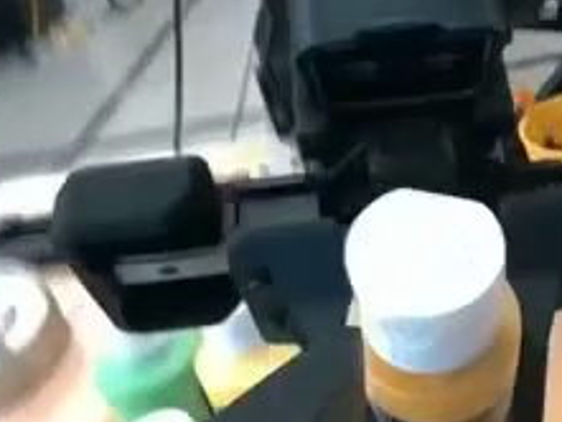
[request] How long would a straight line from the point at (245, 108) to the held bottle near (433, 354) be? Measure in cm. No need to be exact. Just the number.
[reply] 304
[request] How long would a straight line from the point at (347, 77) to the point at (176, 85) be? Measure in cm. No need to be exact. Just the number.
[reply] 333
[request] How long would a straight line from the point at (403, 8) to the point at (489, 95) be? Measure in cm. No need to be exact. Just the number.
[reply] 5
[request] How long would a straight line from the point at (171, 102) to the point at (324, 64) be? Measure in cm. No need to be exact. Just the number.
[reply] 325
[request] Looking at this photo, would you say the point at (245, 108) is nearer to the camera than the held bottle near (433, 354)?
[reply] nope
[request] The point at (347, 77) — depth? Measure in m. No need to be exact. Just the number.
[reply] 0.19
